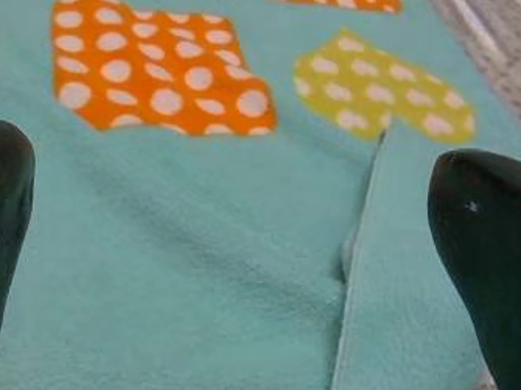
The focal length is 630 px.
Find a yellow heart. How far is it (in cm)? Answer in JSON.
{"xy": [350, 81], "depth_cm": 43.2}
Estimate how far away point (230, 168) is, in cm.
34.2
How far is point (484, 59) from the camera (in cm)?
50.7
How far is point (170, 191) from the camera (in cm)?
31.9
